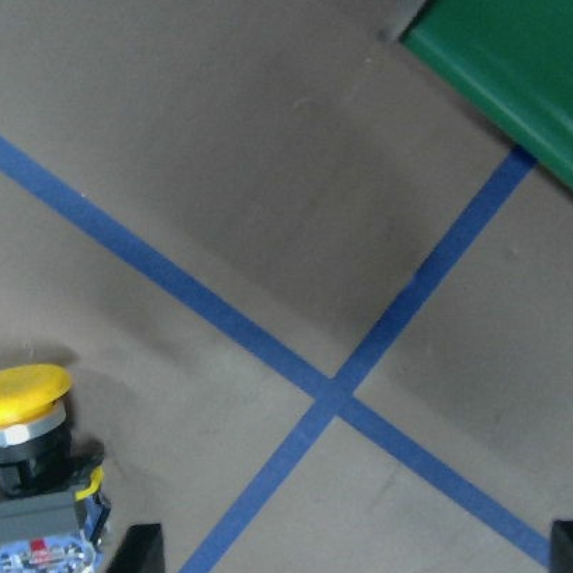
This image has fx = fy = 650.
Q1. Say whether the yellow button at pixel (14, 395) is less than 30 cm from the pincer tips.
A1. yep

